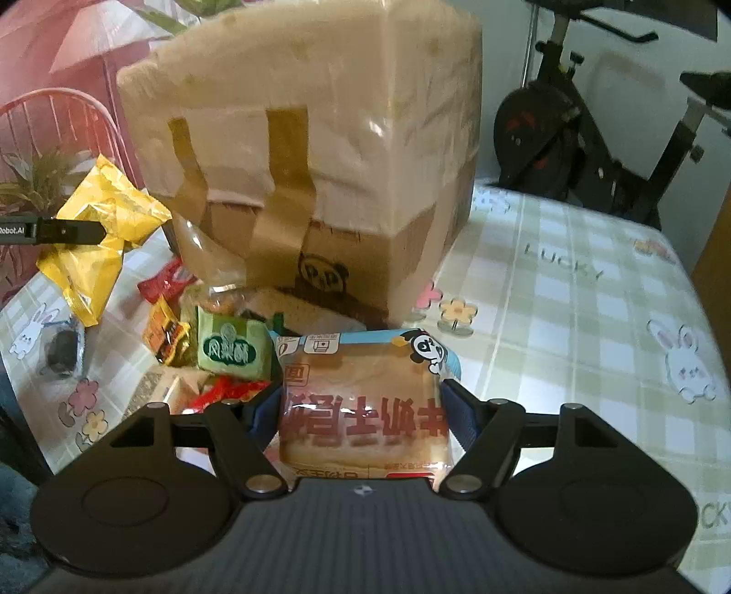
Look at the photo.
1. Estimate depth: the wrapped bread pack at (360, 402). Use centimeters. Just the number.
11.7
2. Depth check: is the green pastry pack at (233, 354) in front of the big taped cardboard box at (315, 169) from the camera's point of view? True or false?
false
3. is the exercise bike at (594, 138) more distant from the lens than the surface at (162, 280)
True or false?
true
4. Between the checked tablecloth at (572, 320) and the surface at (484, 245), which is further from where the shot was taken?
surface at (484, 245)
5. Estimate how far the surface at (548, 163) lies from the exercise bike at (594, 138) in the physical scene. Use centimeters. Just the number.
24.4
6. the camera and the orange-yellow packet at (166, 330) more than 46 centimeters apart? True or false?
false
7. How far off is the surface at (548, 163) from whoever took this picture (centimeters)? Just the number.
106.8
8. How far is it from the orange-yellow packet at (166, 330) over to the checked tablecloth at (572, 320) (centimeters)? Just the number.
32.9
